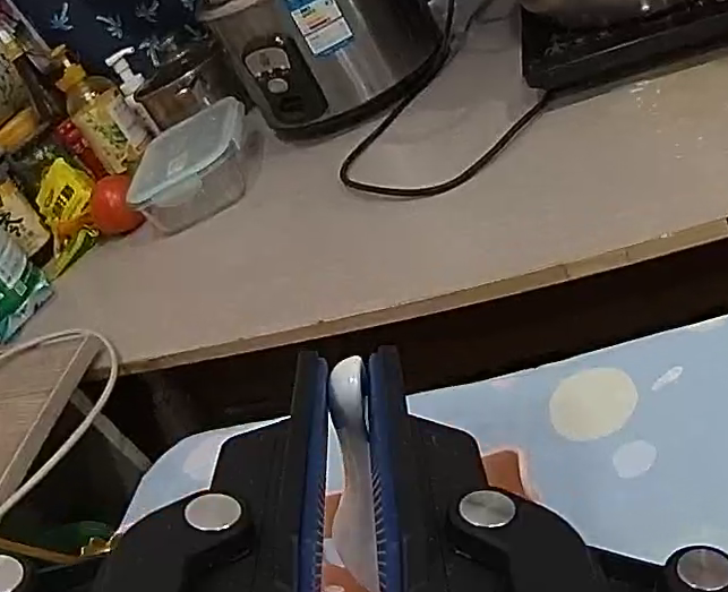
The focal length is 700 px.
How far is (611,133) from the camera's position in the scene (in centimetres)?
53.9

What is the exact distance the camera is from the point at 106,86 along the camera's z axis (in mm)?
969

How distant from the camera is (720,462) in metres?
0.329

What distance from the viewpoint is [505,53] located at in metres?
0.746

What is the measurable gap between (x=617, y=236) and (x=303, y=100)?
41.3 centimetres

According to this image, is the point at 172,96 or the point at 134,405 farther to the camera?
the point at 172,96

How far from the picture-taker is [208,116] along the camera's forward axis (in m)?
0.854

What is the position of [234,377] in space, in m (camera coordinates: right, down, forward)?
(-0.123, 0.080, 0.667)

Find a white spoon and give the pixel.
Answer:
[350,404]

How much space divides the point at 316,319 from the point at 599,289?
0.710 feet

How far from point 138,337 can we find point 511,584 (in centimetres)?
63.5

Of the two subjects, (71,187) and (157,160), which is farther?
(71,187)

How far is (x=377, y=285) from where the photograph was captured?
0.540 meters

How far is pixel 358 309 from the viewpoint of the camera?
52.9 cm

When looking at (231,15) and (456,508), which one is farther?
(231,15)

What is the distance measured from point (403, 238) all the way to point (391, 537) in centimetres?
49.7

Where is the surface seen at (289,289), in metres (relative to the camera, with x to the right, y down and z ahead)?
(-0.063, -0.005, 0.597)

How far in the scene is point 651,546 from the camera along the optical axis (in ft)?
1.038
